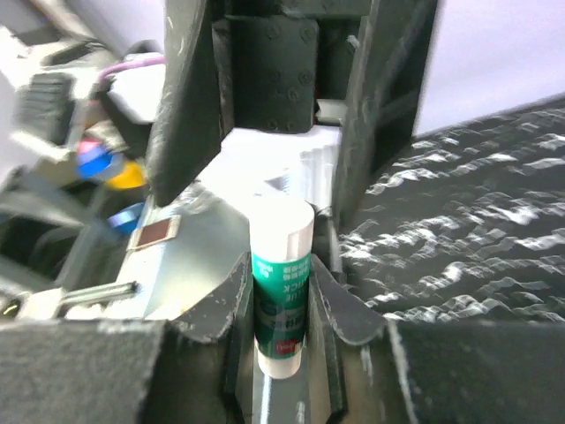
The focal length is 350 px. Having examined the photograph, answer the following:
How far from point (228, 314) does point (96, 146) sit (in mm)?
2449

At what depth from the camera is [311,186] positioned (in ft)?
2.52

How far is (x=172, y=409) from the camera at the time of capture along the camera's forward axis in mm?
48

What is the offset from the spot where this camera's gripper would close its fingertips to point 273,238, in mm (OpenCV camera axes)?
(-2, -13, -50)

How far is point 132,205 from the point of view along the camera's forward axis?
2.41 meters

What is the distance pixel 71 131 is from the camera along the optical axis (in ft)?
2.09

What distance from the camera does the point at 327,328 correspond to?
78 millimetres

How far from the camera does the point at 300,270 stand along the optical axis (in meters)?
0.11

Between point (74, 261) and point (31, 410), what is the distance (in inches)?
99.02

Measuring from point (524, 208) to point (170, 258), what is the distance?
73.5 cm

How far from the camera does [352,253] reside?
62.7 cm

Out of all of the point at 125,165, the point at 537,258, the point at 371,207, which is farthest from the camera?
the point at 125,165

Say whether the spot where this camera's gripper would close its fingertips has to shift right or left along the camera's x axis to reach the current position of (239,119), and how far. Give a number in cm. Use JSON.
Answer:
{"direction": "left", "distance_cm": 2.1}

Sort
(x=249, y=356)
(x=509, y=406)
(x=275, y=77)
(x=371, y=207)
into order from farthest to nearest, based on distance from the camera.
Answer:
(x=371, y=207) → (x=275, y=77) → (x=249, y=356) → (x=509, y=406)

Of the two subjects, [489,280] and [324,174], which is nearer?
[489,280]

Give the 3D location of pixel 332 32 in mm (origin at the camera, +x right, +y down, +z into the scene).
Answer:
(21, -82, 153)

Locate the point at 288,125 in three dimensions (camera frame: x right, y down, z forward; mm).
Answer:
(1, -44, 168)

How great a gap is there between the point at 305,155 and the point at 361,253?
12.66 inches

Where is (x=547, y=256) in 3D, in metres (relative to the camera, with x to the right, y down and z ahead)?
(0.369, 0.058, 0.481)

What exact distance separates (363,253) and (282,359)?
51.1cm

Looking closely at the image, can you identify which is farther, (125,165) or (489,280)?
(125,165)

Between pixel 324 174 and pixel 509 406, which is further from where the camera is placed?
pixel 324 174

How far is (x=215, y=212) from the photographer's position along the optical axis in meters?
0.87

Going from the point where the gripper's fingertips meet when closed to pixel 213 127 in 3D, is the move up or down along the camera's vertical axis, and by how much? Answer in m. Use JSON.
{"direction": "up", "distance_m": 0.056}

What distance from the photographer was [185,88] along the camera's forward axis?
116 millimetres

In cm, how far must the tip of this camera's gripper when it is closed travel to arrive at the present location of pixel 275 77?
8.3

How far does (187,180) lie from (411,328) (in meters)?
0.11
